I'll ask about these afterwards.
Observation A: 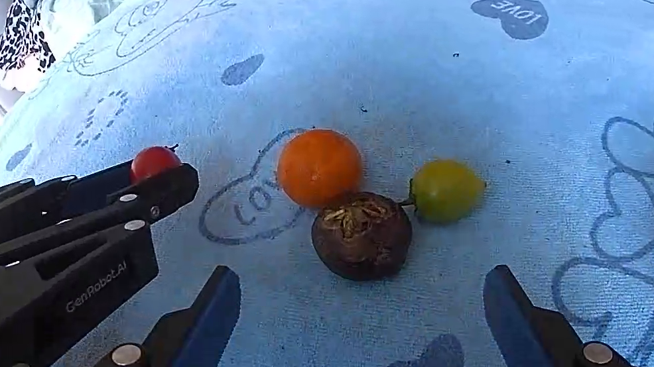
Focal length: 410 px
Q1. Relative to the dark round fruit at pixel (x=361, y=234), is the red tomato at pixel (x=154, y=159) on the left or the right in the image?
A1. left

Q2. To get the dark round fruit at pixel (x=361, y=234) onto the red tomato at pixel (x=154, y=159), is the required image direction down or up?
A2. up

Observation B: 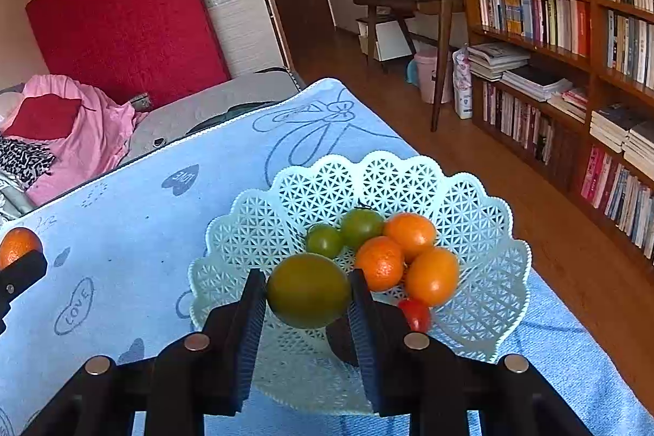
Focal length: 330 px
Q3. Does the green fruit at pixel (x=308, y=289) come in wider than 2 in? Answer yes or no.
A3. no

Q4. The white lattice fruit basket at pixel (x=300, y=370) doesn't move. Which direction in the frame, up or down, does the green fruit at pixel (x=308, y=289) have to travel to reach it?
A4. down

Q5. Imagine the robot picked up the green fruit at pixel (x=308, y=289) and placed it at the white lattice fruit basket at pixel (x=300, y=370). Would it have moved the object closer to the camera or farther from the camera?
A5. farther

